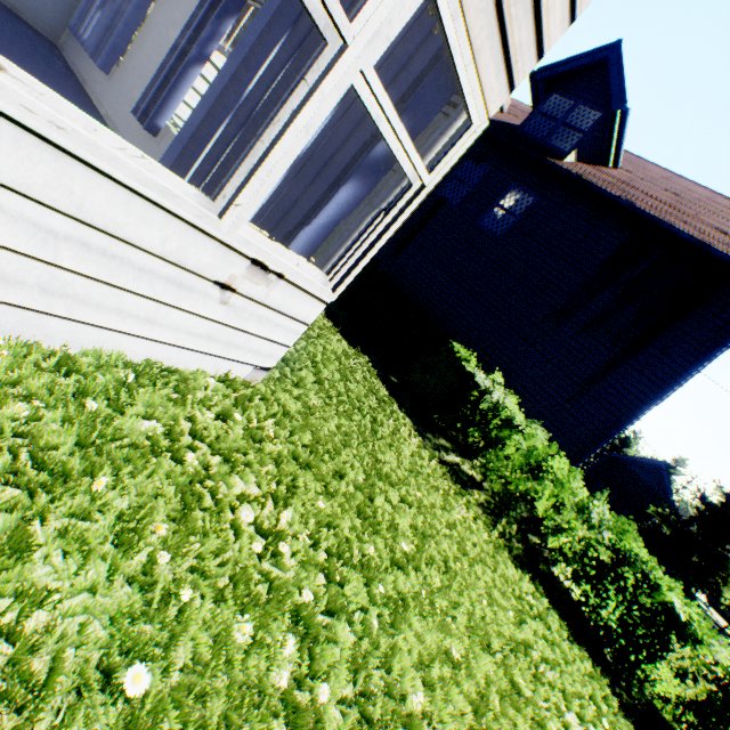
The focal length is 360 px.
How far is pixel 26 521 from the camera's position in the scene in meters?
1.29

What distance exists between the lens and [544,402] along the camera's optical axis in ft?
32.5

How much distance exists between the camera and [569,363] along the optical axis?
9.79 metres

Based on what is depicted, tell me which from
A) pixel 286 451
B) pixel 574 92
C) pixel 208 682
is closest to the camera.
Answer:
pixel 208 682

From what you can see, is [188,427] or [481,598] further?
[481,598]

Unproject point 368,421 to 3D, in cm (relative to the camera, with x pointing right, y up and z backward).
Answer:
(5, -69, -447)

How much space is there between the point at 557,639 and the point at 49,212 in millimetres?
5794

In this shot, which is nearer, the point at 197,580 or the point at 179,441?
the point at 197,580

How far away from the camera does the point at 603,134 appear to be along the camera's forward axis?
37.0 feet

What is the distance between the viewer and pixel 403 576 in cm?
265

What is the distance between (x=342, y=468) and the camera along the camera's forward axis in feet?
9.49

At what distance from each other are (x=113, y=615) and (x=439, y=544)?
119 inches

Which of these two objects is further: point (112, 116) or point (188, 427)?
point (112, 116)

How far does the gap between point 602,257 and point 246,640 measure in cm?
1159

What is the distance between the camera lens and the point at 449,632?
8.88 feet

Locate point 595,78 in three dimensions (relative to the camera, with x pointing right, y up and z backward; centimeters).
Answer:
(700, 869, -1105)

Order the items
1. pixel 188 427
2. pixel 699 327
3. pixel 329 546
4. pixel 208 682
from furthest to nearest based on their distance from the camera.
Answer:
pixel 699 327 → pixel 329 546 → pixel 188 427 → pixel 208 682

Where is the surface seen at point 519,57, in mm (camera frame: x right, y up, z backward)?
(940, 1870, -2221)

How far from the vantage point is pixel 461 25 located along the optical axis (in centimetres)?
186

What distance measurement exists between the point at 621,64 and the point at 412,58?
40.2ft

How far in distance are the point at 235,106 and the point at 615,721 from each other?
6486 mm

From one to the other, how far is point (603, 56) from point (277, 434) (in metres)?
14.4

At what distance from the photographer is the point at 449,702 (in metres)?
2.31
